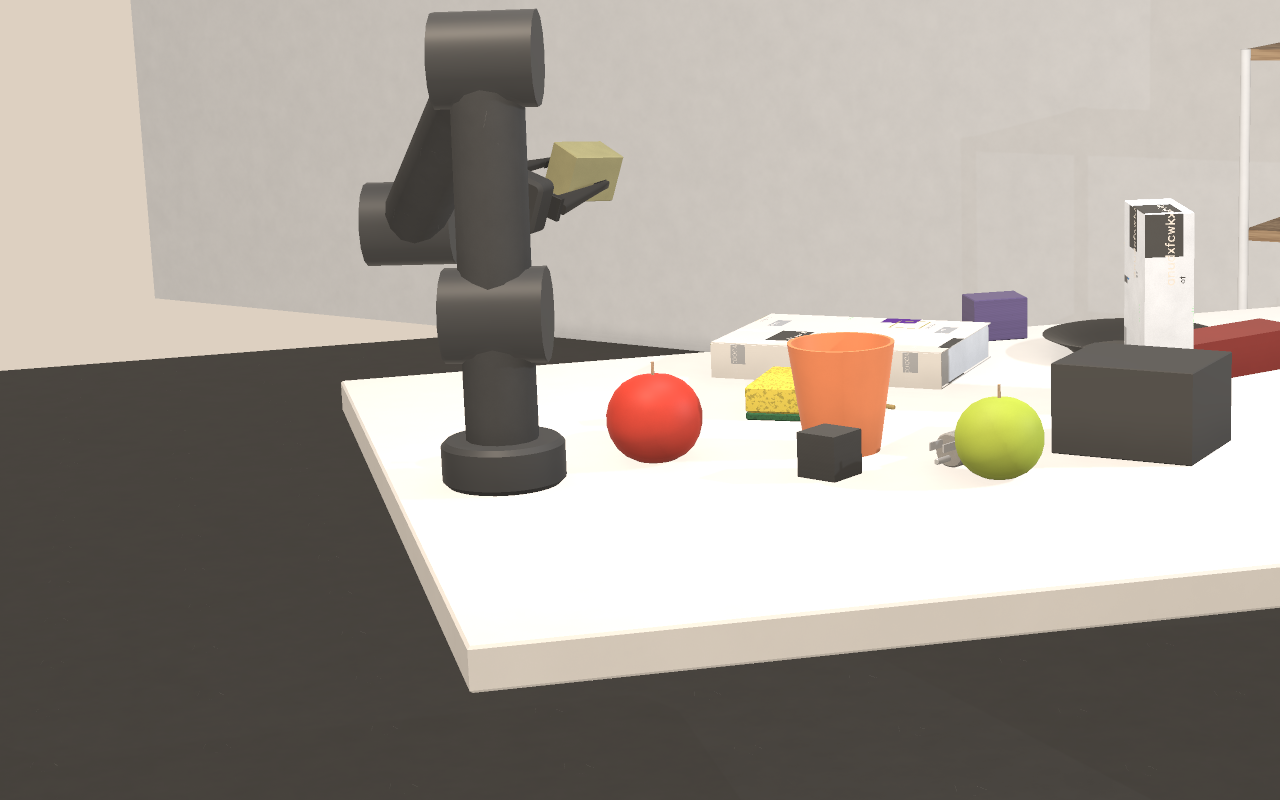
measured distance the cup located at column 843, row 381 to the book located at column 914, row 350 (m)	0.28
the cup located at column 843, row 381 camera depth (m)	1.88
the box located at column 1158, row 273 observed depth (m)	1.97
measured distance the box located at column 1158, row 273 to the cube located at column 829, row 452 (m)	0.35
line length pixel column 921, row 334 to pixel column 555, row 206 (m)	0.36
